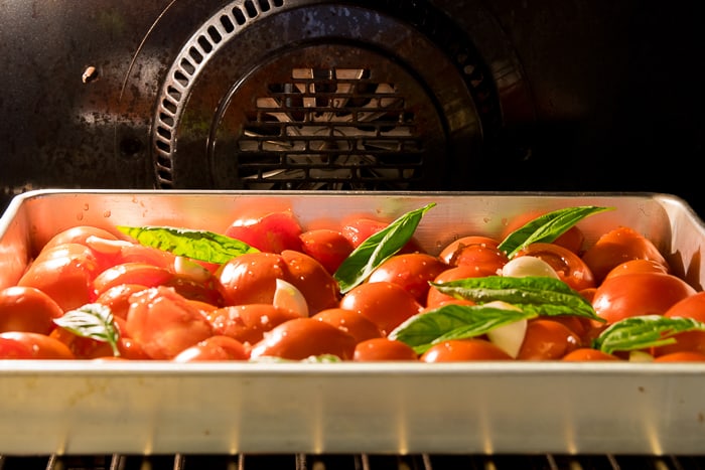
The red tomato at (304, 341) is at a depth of 75 centimeters.
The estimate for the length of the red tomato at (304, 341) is 5 centimeters.
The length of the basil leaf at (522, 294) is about 9 centimeters.
